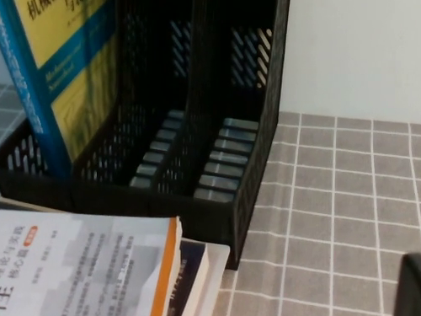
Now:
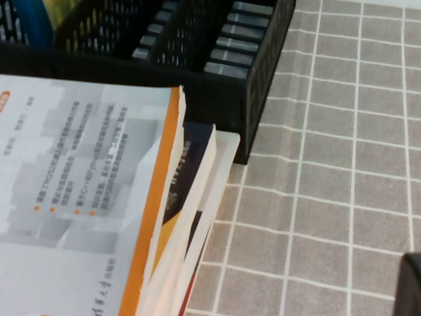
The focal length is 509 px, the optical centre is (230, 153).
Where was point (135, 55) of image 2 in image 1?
[138, 170]
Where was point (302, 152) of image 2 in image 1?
[286, 257]
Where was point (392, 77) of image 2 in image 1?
[364, 184]
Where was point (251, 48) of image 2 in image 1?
[240, 160]
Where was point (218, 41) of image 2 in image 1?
[211, 155]
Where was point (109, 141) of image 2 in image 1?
[119, 267]
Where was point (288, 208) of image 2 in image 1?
[274, 311]
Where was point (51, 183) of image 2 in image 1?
[71, 307]
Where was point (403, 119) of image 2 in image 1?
[374, 223]
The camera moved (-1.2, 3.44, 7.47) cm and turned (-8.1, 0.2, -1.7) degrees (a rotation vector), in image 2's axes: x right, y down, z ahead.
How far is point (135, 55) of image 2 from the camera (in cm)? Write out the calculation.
In image 1: (138, 170)
Lens distortion: small
Corrected for the turn = (138, 170) rotated by (8.1, -0.2, 1.7) degrees = (136, 95)
Parallax in y = 95 − 55 = 40 px
Pixels from centre = 95 − 153 = -58 px
Depth = (focal length × move down − pixels from centre × move ahead) / parallax = (509 × 3.44 − (-58) × 7.47) / 40 = (1750.96 − (-433.26)) / 40 = 2184.22 / 40 = 54.6 cm
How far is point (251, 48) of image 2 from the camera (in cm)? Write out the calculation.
In image 1: (240, 160)
Lens distortion: small
Corrected for the turn = (240, 160) rotated by (8.1, -0.2, 1.7) degrees = (239, 88)
Parallax in y = 88 − 48 = 40 px
Pixels from centre = 88 − 153 = -65 px
Depth = (focal length × move down − pixels from centre × move ahead) / parallax = (509 × 3.44 − (-65) × 7.47) / 40 = (1750.96 − (-485.55)) / 40 = 2236.51 / 40 = 55.9 cm
